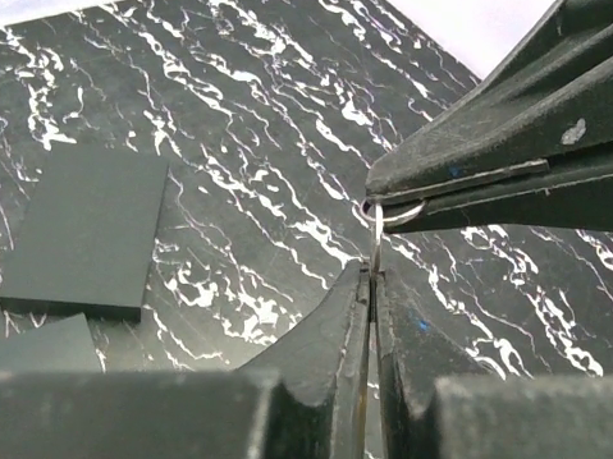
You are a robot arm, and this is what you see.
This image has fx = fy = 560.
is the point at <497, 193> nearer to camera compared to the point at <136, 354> yes
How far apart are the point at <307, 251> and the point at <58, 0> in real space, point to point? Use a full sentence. The actual distance between the point at <307, 251> and the point at <58, 0> is close to 408 millimetres.
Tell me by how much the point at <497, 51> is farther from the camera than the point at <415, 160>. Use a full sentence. The difference in camera distance, the point at <497, 51> minus the point at <415, 160>, is 667 millimetres.
